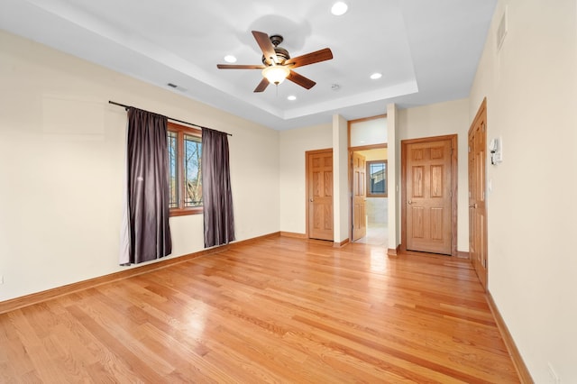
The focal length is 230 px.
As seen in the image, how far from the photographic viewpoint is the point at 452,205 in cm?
417

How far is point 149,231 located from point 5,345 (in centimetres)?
171

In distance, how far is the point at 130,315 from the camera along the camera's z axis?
230cm

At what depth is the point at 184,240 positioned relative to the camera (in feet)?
13.4

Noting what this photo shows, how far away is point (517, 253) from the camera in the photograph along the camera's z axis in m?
1.64

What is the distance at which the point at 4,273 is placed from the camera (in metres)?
2.39

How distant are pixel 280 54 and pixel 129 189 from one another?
2721 millimetres

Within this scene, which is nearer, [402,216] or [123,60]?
[123,60]

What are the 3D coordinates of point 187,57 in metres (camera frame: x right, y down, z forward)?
(-1.39, -1.85, 3.18)

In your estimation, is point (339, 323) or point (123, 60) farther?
point (123, 60)

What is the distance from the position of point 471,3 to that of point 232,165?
4221mm

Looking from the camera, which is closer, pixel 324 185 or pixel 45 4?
pixel 45 4

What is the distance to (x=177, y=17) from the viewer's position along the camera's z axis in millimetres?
2457

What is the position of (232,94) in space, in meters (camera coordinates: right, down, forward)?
(-0.97, -1.69, 4.00)

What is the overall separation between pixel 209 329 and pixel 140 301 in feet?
3.61

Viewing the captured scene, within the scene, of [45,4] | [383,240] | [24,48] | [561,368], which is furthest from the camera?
[383,240]

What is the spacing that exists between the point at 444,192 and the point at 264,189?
3.80 metres

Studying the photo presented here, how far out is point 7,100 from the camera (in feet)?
7.97

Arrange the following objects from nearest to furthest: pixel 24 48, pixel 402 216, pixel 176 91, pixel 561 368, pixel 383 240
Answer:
pixel 561 368
pixel 24 48
pixel 176 91
pixel 402 216
pixel 383 240

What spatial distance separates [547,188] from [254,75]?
3.59 meters

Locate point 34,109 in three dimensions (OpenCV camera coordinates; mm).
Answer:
(-2832, -921, 2588)

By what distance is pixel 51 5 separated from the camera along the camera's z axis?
2162 mm

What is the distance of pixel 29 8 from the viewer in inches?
82.4
